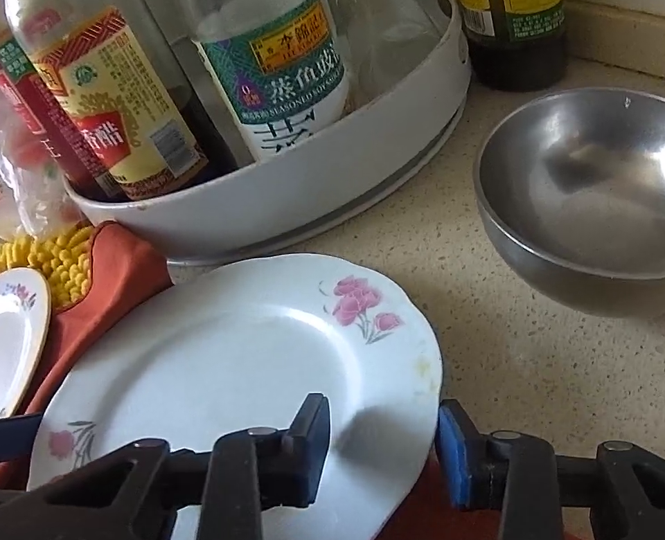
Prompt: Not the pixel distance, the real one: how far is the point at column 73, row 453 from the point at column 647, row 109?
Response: A string stretched from the point at column 73, row 453 to the point at column 647, row 109 would measure 0.285 meters.

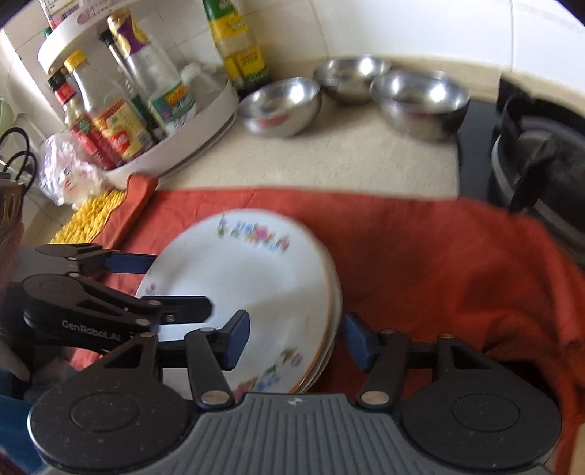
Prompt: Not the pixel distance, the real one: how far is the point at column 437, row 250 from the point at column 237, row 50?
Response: A string stretched from the point at column 437, row 250 to the point at column 237, row 50 would measure 0.434 meters.

